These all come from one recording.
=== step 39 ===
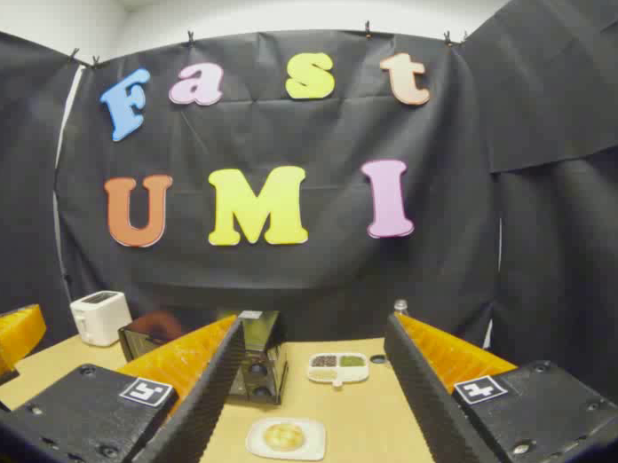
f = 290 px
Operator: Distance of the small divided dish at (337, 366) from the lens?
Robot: 68.4 cm
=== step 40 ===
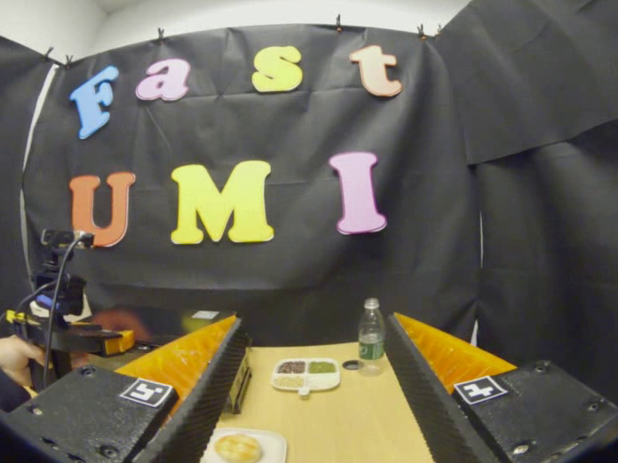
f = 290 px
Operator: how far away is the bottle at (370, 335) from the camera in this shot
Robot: 59.3 cm
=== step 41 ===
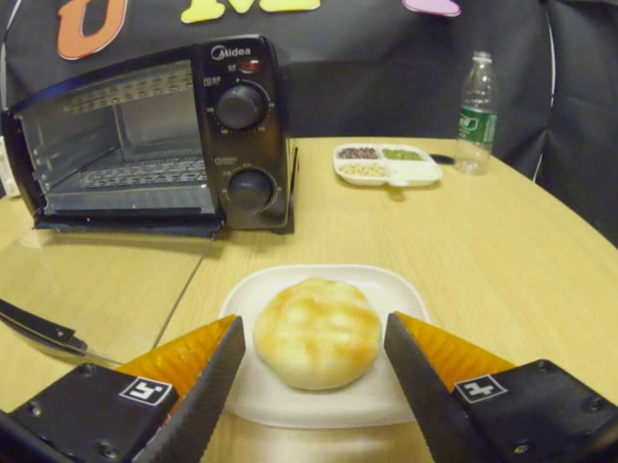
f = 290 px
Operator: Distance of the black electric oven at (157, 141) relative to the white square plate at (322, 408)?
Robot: 43.2 cm
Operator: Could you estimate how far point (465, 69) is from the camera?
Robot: 55.4 cm
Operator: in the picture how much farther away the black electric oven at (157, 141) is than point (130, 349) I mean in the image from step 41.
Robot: 20.8 cm
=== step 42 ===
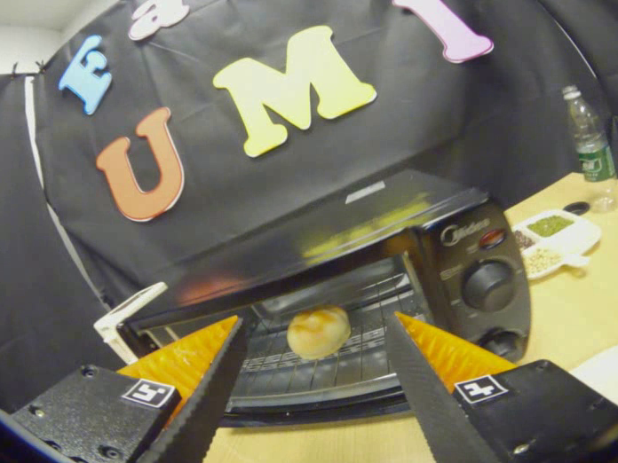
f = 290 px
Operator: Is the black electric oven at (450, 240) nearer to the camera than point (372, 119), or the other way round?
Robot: The black electric oven at (450, 240)
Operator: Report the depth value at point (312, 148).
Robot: 63.6 cm
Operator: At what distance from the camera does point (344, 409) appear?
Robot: 22.6 cm
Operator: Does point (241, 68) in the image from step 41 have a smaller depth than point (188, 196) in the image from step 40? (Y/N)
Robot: Y
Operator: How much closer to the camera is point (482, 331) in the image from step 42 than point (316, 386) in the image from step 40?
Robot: 37.7 cm
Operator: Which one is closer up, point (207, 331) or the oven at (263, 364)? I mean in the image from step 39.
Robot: Point (207, 331)
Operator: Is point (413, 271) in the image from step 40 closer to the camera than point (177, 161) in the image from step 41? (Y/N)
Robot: N
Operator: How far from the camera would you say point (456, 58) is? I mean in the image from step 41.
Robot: 53.8 cm
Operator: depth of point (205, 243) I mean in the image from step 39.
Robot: 99.3 cm
